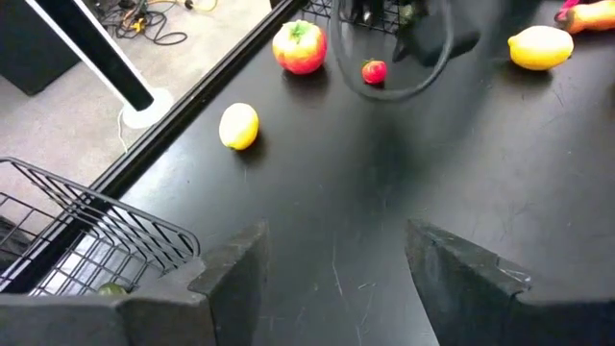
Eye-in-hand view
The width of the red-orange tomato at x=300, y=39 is 3 in.
